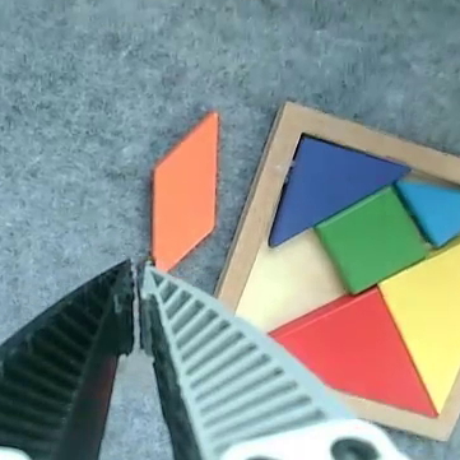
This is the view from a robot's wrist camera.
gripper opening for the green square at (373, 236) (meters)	0.036
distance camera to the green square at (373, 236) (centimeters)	24.0
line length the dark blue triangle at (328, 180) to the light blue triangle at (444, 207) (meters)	0.050
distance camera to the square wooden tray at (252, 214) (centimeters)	23.9
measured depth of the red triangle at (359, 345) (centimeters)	24.8
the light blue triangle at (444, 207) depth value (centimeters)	24.0
